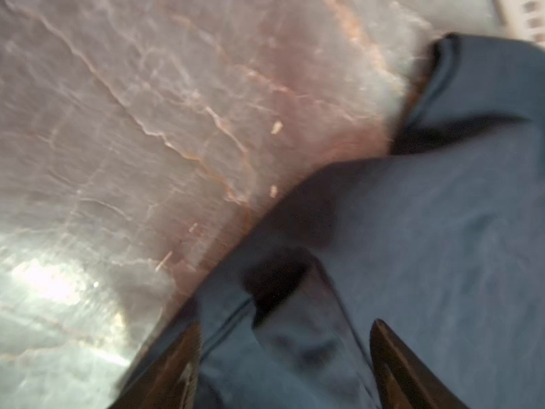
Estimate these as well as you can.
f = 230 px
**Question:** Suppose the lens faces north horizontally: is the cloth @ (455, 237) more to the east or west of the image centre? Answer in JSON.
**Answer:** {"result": "east"}

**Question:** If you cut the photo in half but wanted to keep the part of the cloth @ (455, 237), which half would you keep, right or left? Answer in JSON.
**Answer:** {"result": "right"}

